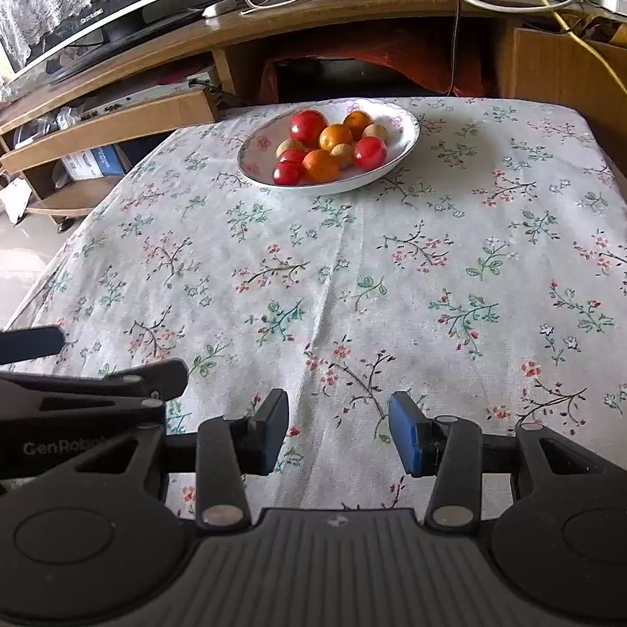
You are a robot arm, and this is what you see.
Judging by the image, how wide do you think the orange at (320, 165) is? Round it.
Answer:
3 cm
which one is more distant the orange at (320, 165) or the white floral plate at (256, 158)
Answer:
the white floral plate
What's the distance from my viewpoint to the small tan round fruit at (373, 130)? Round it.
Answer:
36 cm
